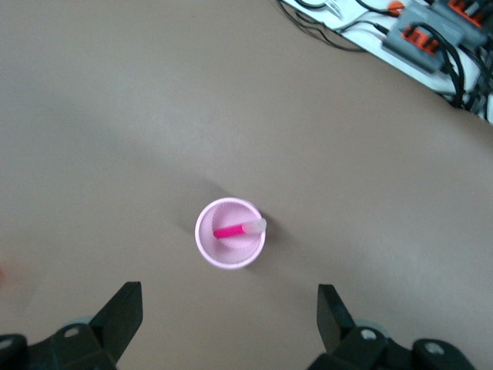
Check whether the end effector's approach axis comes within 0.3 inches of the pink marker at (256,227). No.
